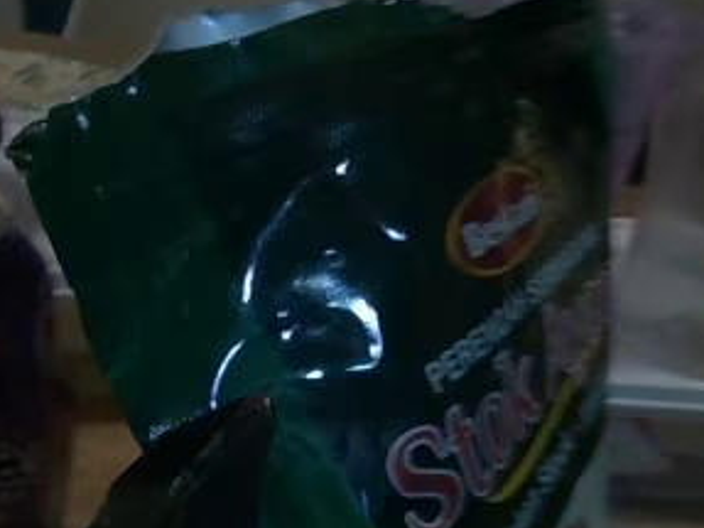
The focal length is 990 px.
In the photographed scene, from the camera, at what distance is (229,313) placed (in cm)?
12.4

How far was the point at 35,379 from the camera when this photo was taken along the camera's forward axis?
211mm

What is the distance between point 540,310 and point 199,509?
0.285 ft

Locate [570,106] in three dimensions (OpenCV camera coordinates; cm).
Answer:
(3.8, -2.7, 16.8)

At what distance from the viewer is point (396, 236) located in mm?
135

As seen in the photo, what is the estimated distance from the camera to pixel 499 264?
151 millimetres

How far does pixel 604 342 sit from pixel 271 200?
8.1 centimetres

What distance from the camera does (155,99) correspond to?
0.130 meters

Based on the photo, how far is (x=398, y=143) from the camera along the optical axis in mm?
137

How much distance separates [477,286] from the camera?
0.484 ft

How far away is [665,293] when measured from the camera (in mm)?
304

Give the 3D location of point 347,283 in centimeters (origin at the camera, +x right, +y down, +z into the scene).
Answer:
(0.0, 0.3, 13.1)

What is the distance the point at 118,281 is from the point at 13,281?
8.6cm

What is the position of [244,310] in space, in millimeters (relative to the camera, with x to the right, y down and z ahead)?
(-13, 6, 124)

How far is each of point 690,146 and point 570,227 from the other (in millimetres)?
149

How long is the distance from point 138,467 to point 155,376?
3.2 centimetres

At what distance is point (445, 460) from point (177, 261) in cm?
4.8

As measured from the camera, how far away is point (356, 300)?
131mm
